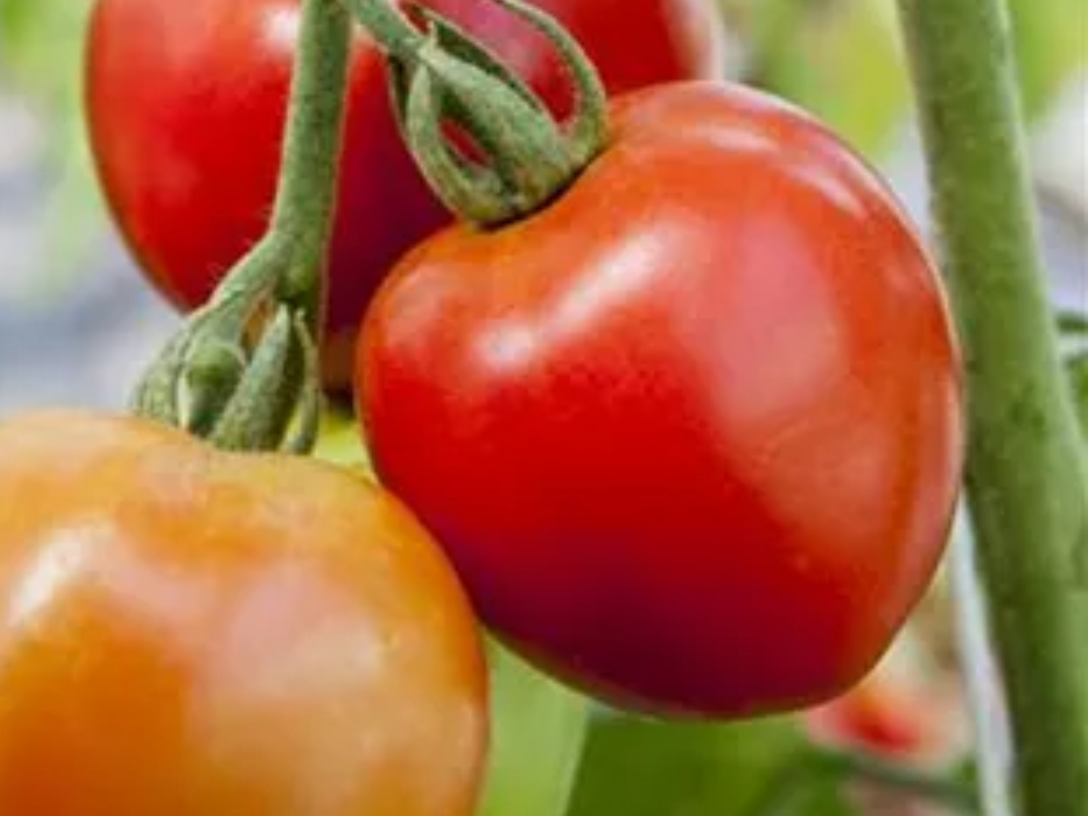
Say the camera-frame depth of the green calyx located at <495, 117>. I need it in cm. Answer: 45.1
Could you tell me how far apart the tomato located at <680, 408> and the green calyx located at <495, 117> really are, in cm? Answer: 3.7
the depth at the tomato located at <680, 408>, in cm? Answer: 43.4
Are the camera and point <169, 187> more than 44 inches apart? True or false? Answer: false
